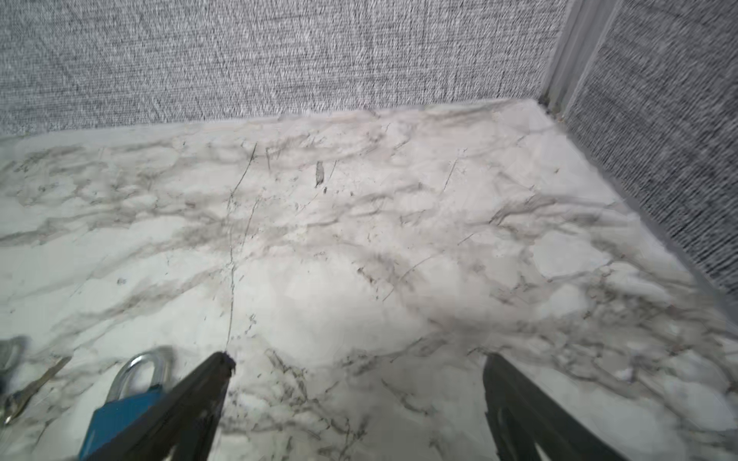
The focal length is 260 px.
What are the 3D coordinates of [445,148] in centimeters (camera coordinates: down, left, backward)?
(-8.1, -10.4, -30.7)

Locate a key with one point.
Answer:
(32, 387)

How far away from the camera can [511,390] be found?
0.252 ft

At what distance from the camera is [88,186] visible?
32.7cm

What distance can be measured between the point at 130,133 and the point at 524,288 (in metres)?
0.565

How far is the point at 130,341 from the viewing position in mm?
189

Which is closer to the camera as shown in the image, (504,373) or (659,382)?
(504,373)

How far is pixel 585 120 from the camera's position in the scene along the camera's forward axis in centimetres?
35.5

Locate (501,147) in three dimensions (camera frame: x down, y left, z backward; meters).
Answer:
(-0.081, -0.166, -0.299)

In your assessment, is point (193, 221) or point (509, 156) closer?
point (193, 221)

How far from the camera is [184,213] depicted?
0.276 meters

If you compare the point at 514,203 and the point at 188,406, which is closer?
the point at 188,406

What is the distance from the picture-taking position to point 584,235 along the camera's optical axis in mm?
211

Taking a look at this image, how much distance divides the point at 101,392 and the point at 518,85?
0.564m

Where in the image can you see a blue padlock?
(124, 407)

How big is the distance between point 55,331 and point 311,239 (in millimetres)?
206

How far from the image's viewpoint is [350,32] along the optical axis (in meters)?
0.371

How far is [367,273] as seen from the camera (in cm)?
20.8

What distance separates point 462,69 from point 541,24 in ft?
0.348
